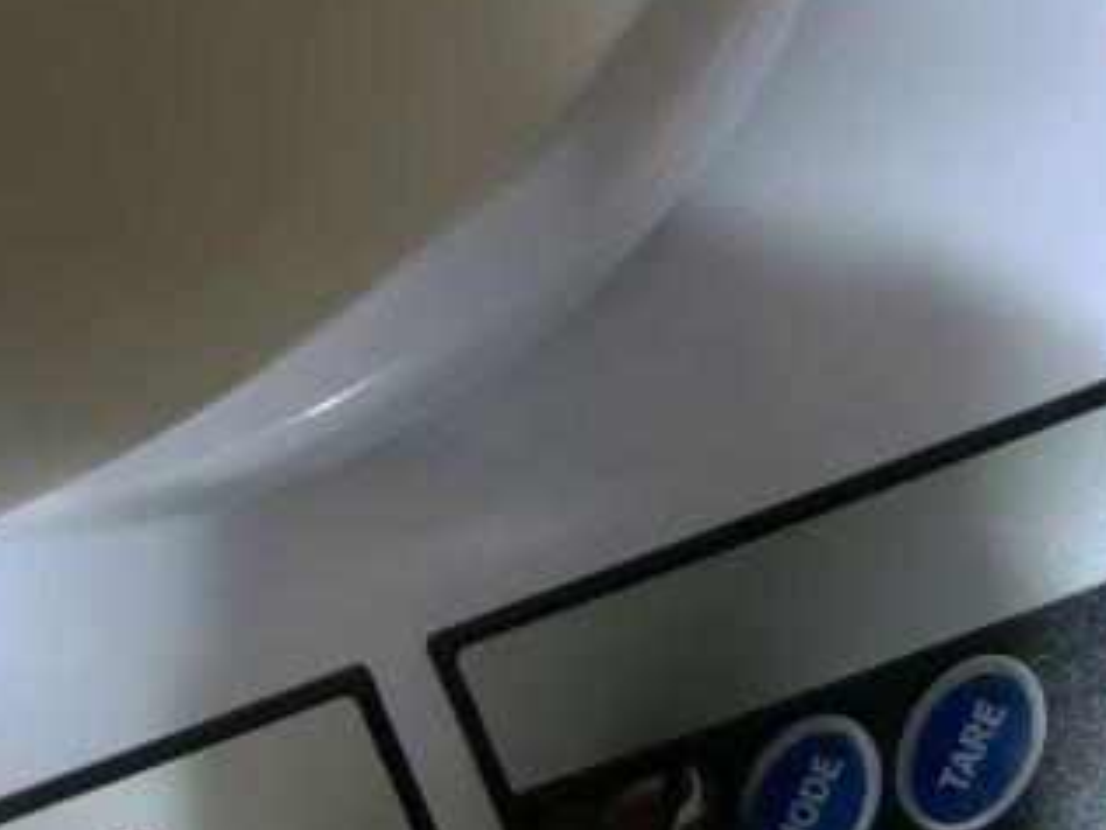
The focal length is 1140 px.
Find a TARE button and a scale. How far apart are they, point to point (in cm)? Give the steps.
TARE button: at (974, 733), depth ≈ 9.3 cm
Scale: at (64, 810), depth ≈ 9.7 cm
Gap in the image plane ≈ 7.7 cm
Depth gap = 9.7 − 9.3 = 0.4 cm
Distance = √(gap in the image plane² + depth gap²) = √(7.7² + 0.4²) = 7.7 cm
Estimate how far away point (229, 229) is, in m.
0.093
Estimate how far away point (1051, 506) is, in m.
0.092
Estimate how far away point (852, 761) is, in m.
0.093
